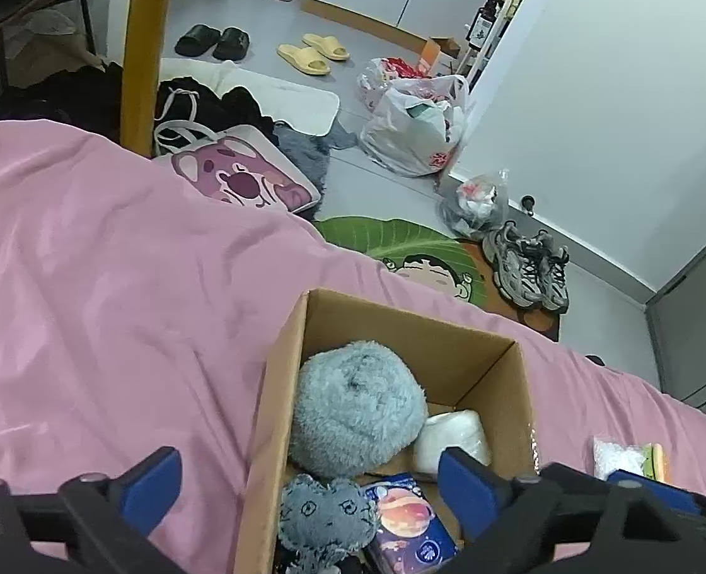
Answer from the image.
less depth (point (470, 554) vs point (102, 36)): point (470, 554)
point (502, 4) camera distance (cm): 125
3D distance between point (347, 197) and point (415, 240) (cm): 21
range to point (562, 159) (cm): 128
